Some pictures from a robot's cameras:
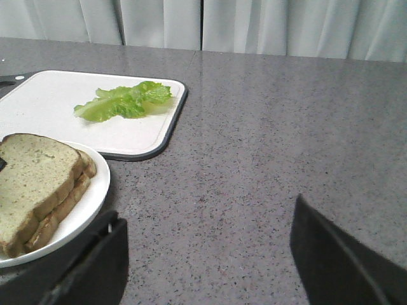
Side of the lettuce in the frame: left.
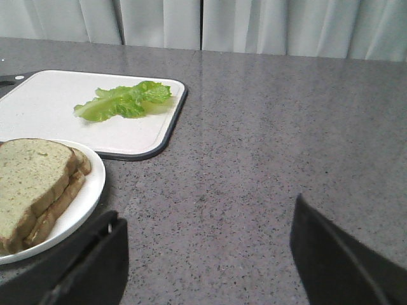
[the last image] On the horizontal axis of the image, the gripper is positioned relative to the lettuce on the right.
